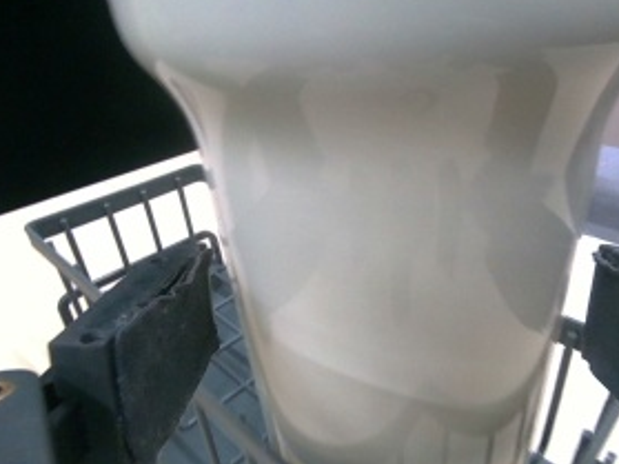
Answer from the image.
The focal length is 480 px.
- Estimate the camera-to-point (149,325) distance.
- ~2.9 inches
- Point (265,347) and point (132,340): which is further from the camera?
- Point (265,347)
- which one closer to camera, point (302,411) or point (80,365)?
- Point (80,365)
